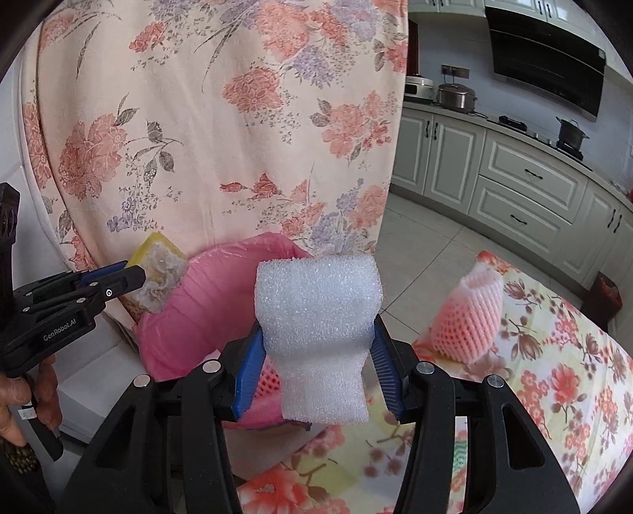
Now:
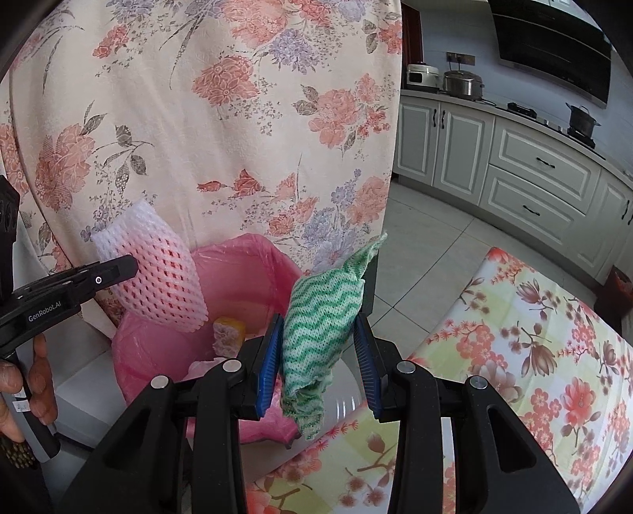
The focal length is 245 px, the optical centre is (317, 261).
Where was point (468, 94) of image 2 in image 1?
[461, 107]
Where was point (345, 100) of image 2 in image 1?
[354, 114]
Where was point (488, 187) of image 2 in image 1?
[477, 196]
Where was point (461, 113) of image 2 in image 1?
[453, 125]
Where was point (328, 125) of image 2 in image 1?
[338, 137]
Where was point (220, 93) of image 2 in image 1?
[248, 101]
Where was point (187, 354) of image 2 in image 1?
[201, 346]
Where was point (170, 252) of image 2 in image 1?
moved
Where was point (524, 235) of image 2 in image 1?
[511, 243]
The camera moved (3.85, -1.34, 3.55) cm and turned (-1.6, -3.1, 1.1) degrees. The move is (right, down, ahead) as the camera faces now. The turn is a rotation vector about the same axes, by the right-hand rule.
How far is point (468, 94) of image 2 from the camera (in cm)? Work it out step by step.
Match in image 1: (461, 107)
Lens distortion: too large to triangulate
Estimated depth ≈ 107.1 cm
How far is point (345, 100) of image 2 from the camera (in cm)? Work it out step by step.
Match in image 1: (354, 114)
Lens distortion: too large to triangulate
Estimated depth ≈ 35.9 cm
